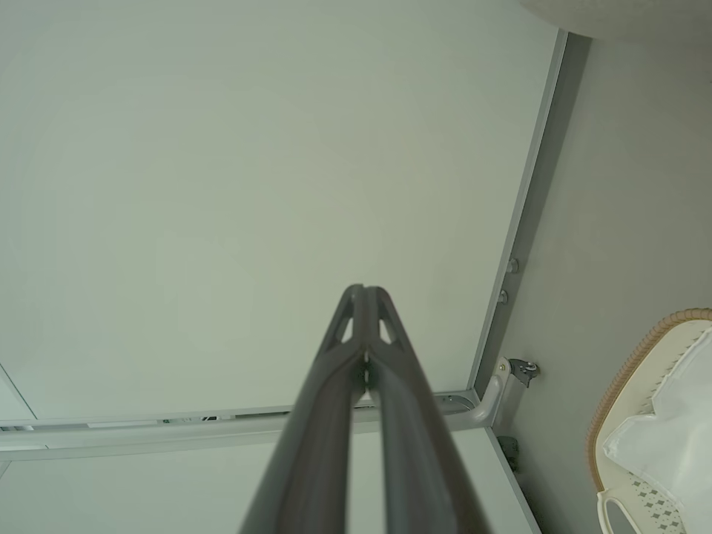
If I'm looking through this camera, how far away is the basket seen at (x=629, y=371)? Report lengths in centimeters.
40.1 cm.
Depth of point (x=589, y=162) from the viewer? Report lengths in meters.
0.636 m.
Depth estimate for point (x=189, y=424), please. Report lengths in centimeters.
92.7 cm.
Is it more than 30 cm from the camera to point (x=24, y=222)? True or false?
True.
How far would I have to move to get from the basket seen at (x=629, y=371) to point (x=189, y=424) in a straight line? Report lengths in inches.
37.1 in.
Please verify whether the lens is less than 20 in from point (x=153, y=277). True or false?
False.
